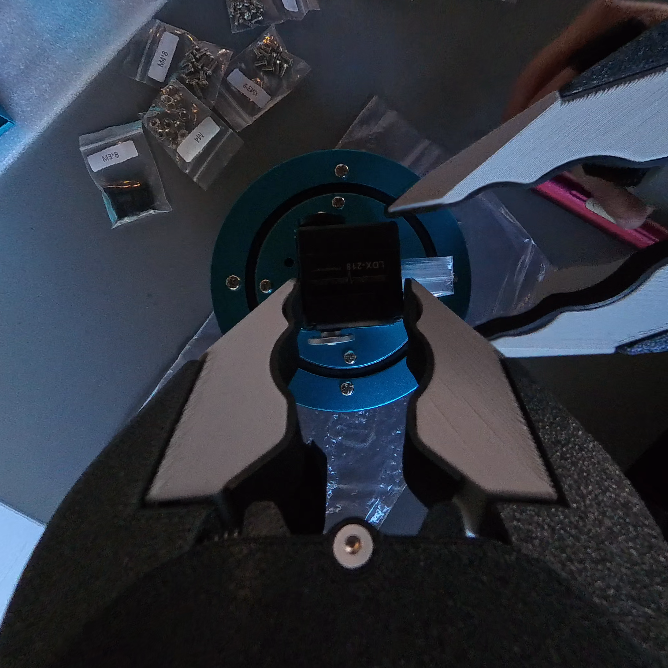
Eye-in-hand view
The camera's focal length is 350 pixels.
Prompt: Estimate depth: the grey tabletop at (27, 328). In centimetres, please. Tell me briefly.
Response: Relative to the camera, the grey tabletop at (27, 328) sits at a depth of 23.9 centimetres.

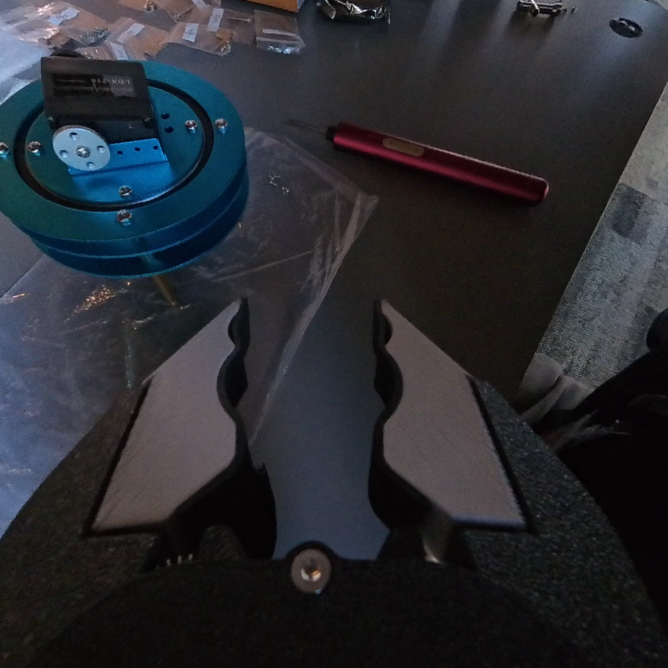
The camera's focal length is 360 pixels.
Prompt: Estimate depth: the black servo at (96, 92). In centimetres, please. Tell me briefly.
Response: Relative to the camera, the black servo at (96, 92) sits at a depth of 14.6 centimetres.

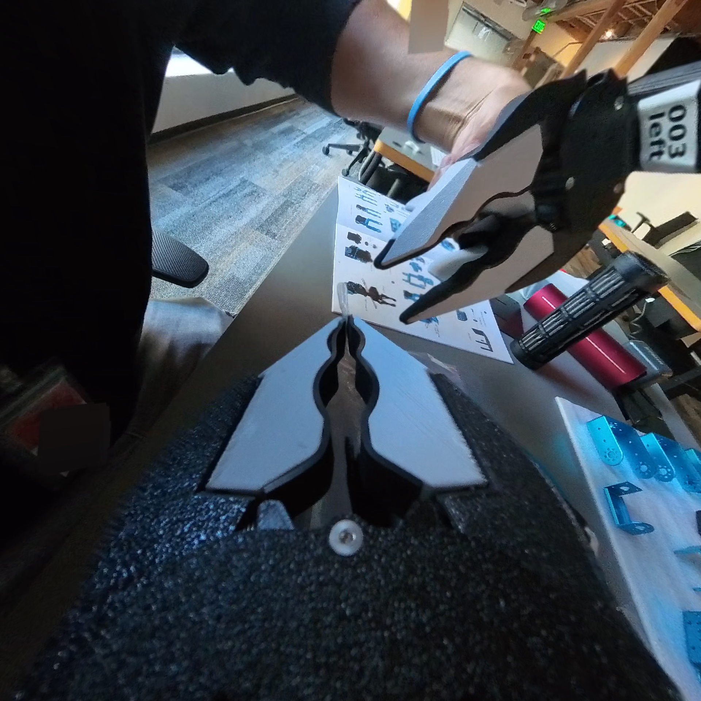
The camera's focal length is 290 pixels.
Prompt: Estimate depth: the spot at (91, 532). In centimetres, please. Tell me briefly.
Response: Relative to the camera, the spot at (91, 532) sits at a depth of 16.4 centimetres.

